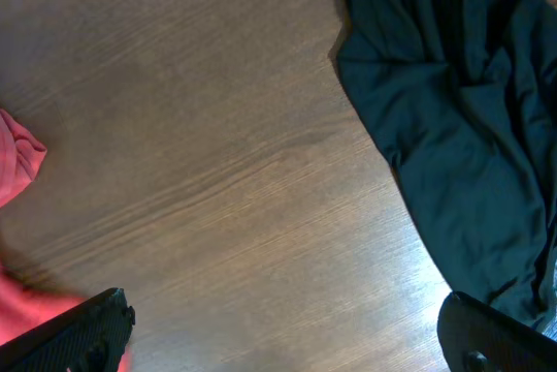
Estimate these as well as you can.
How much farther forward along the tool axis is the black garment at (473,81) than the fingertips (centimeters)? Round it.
26cm
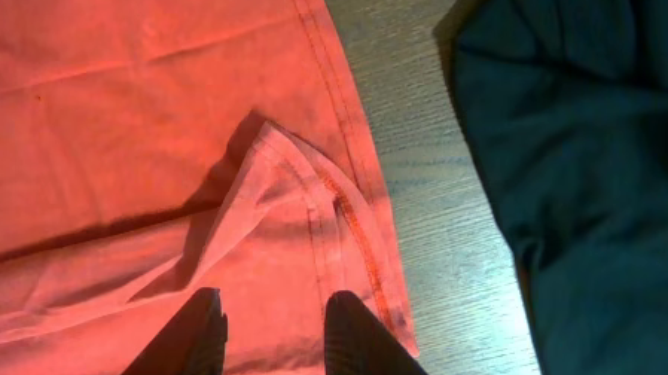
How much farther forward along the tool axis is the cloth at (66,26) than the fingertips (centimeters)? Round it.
19cm
